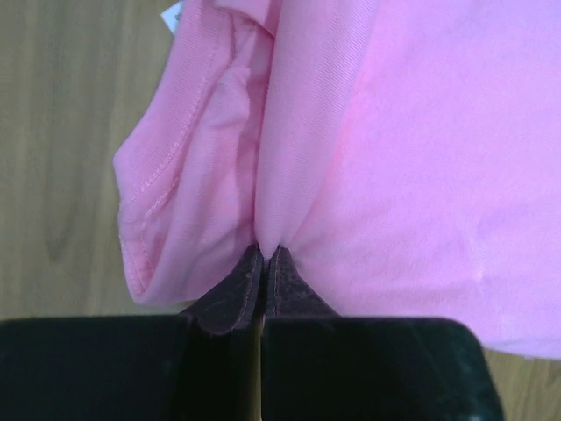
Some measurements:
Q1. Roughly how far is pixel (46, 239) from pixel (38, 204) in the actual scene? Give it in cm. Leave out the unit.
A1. 1.4

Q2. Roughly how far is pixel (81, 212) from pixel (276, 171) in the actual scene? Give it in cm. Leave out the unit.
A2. 8.1

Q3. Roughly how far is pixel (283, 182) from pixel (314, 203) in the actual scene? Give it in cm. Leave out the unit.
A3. 2.2

